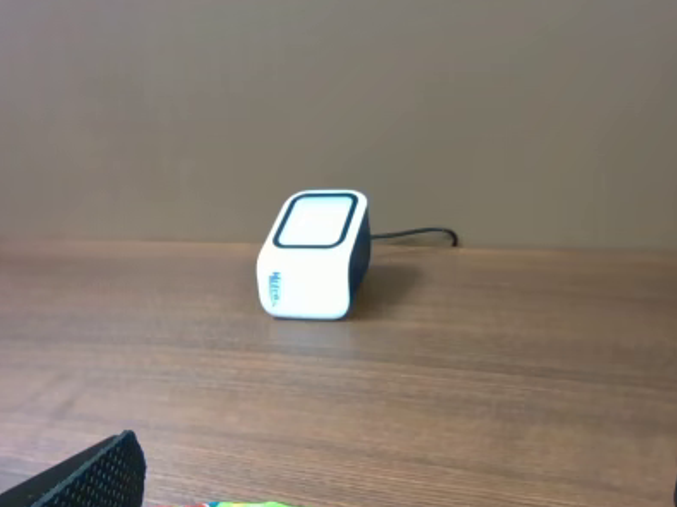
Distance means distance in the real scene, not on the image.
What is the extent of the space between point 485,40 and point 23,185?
25.64 inches

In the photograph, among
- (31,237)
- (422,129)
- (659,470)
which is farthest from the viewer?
(31,237)

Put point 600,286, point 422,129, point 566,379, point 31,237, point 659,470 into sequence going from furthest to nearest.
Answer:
point 31,237 > point 422,129 > point 600,286 > point 566,379 > point 659,470

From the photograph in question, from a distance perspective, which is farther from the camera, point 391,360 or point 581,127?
point 581,127

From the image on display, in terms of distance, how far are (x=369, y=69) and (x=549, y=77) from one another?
0.610 feet

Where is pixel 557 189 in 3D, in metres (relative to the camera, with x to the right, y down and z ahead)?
(0.237, -0.069, 0.575)

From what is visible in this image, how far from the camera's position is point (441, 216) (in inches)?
24.99

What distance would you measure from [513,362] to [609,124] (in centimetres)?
27.6

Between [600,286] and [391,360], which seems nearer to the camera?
[391,360]

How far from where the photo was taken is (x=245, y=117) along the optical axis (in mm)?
662

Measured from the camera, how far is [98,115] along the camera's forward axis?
28.65 inches

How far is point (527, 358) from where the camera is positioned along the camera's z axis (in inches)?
16.78

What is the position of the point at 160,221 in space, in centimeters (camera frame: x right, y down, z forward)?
(-23.1, -4.2, 77.0)

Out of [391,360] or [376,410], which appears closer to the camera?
[376,410]

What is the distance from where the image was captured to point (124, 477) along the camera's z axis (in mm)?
94

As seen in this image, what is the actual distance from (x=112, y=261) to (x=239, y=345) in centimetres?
31.0

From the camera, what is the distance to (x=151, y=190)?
0.754m

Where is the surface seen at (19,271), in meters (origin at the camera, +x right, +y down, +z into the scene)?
(-0.395, 0.023, 0.750)

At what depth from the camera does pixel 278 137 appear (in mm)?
659

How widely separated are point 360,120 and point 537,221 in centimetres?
22.6

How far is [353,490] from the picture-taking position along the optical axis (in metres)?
0.332

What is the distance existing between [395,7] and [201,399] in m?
0.408

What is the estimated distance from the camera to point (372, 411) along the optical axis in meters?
0.396
